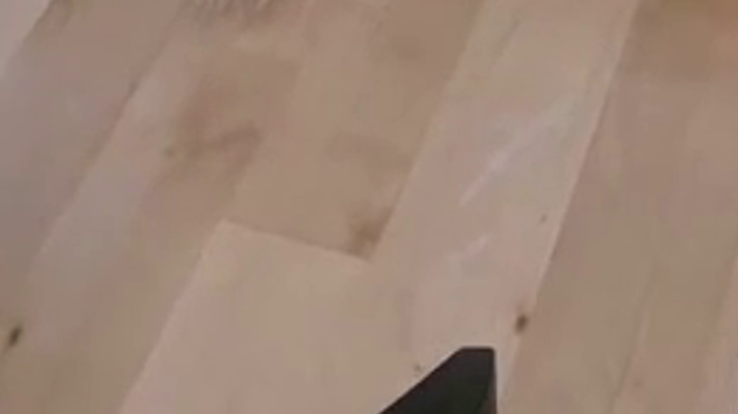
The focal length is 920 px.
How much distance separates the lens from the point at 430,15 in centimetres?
28.9

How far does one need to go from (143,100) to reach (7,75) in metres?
0.049

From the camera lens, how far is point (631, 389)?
0.217 m

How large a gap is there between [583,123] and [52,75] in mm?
167

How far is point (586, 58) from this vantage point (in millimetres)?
268

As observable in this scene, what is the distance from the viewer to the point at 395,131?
27.0 cm

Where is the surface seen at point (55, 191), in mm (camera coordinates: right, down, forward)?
(-88, -4, 287)

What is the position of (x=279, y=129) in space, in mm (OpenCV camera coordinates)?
(-25, -23, 280)

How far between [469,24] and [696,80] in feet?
0.235

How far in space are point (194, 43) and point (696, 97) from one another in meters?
0.156

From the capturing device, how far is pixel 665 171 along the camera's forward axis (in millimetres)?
243

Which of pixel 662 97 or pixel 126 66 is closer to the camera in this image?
pixel 662 97

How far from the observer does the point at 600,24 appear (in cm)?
27.2

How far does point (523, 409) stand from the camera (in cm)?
22.1

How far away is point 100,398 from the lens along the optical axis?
250 mm

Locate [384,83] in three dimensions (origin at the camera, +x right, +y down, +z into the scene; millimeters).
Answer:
(6, -37, 280)

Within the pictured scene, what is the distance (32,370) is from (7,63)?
0.353 ft

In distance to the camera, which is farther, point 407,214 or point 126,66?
point 126,66

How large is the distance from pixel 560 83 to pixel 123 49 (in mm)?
139

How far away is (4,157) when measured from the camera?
298 millimetres
